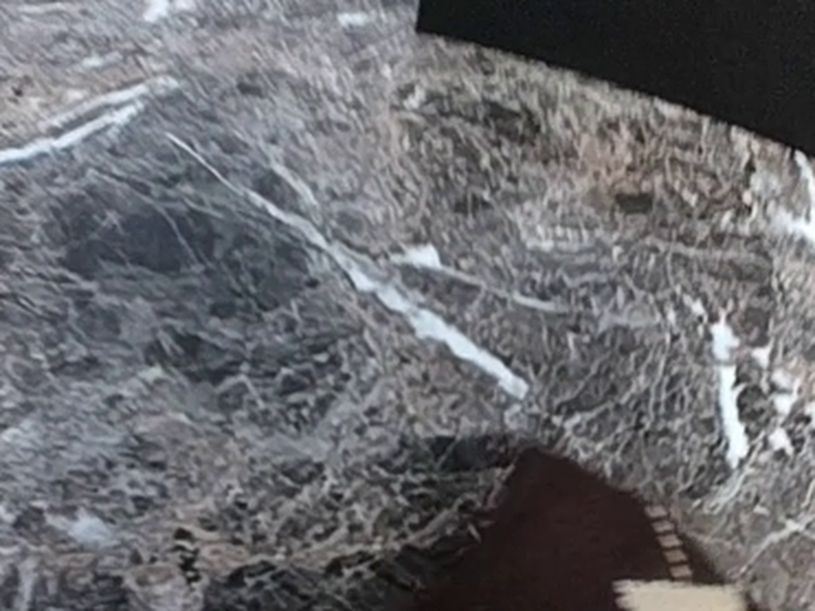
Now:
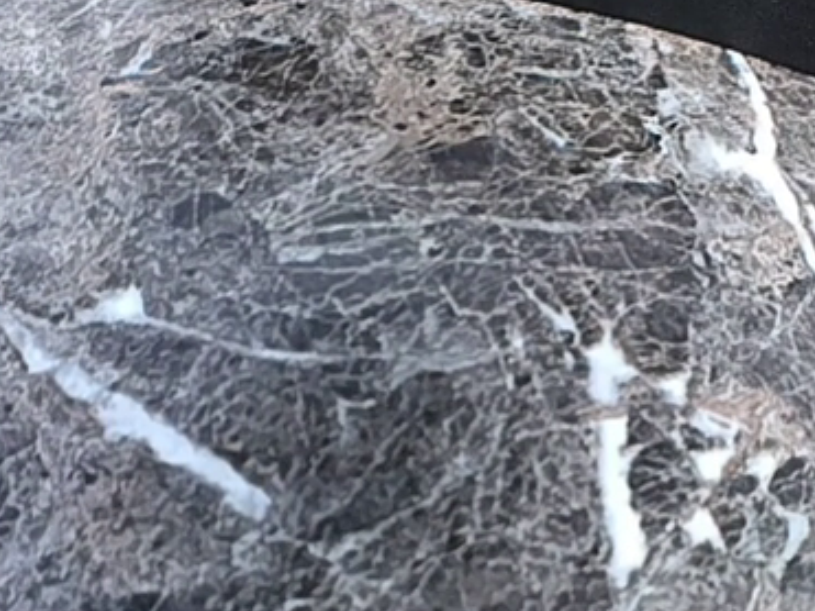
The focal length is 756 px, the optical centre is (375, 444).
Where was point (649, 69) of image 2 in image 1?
[745, 159]
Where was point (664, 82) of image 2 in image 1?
[754, 169]
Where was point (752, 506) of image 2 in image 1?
[808, 432]
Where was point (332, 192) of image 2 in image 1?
[557, 209]
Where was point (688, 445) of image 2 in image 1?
[770, 390]
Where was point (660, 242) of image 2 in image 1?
[752, 268]
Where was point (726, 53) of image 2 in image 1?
[793, 154]
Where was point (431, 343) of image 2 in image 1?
[622, 309]
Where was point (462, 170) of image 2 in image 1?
[634, 208]
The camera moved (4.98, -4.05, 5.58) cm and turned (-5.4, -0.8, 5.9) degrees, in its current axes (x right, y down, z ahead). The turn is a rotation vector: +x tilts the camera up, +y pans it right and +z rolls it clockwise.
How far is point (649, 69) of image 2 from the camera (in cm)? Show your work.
Match in image 1: (745, 159)
Lens distortion: too large to triangulate
Depth ~ 13.3 cm
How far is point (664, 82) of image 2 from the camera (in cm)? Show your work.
Match in image 1: (754, 169)
Lens distortion: too large to triangulate
Depth ~ 13.3 cm
